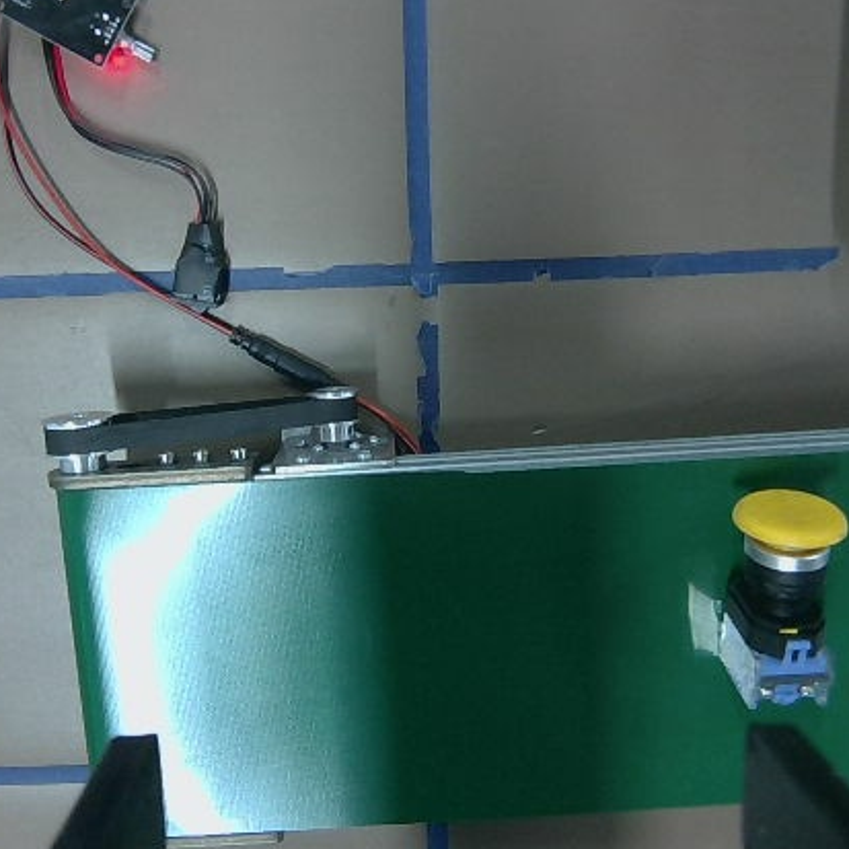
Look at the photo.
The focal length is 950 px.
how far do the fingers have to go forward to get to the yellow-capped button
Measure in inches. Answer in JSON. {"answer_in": 7.8}
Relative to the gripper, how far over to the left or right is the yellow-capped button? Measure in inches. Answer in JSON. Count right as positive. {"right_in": 5.5}
